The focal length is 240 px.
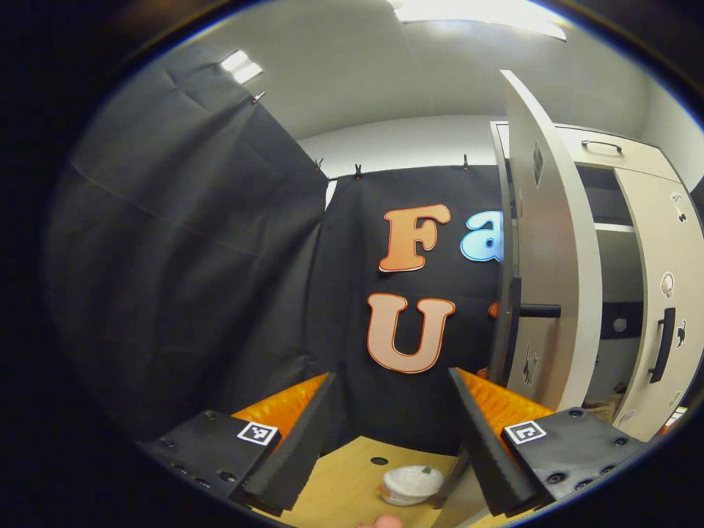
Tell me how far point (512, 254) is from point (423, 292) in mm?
510

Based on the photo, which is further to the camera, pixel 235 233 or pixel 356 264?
pixel 356 264

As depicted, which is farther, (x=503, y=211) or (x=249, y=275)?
(x=249, y=275)

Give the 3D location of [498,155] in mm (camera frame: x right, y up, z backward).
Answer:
(298, 271, -377)

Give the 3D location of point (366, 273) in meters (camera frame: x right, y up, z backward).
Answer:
(0.056, -0.042, -0.936)

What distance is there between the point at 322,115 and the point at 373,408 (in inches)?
106.50

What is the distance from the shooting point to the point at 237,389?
1.823 feet

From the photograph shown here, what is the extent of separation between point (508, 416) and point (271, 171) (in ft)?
2.84

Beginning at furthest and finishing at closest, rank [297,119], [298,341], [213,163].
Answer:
[297,119], [298,341], [213,163]

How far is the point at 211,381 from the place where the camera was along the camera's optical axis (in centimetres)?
48.5

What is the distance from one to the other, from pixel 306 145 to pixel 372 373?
99.35 inches

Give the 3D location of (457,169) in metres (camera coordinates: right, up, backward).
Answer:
(0.458, 0.491, -0.900)

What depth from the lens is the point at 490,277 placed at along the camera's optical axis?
27.83 inches

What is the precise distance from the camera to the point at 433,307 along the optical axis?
0.76 m

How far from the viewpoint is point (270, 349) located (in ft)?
2.34

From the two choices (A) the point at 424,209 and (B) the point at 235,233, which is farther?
(A) the point at 424,209

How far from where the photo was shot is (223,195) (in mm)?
549

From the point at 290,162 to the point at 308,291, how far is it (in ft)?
1.89

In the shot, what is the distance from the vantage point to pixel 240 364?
1.947ft

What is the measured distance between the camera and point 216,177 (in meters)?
0.52

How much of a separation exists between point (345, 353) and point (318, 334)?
14.4 centimetres

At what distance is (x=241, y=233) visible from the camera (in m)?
0.63

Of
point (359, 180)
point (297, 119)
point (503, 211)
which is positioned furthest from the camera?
point (297, 119)
